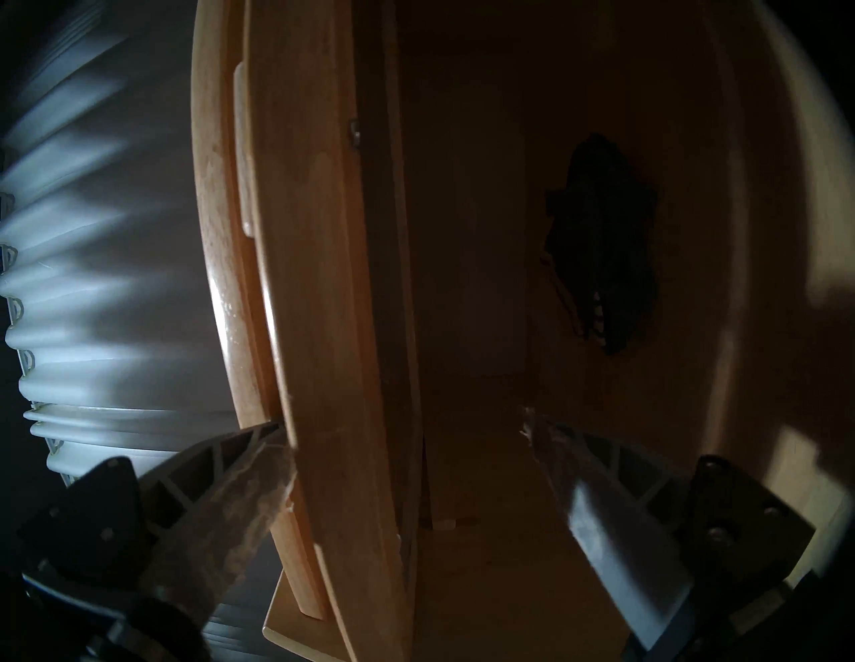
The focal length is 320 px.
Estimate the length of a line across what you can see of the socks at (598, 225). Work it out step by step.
Real span ≈ 13.3 cm
Endpoints: (598, 134), (599, 346)
Span in pixels = √((599 - 598)² + (346 - 134)²) = 212 px
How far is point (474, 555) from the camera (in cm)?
16.8
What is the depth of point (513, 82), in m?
0.325
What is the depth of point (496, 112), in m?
0.333
